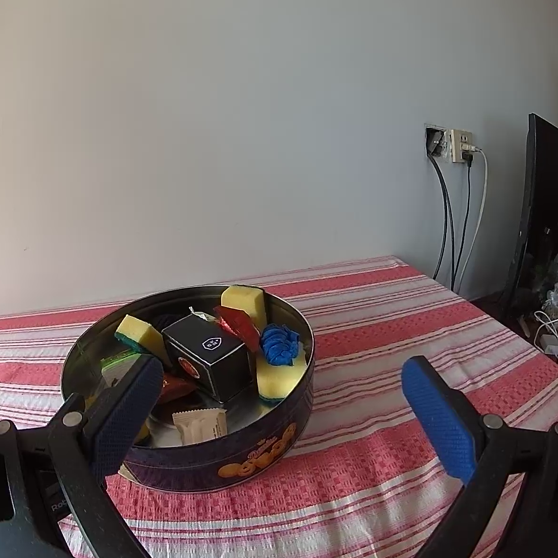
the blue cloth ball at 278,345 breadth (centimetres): 4.0
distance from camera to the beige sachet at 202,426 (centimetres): 23.4
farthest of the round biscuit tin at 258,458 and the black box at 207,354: black box
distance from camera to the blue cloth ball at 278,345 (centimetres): 28.5
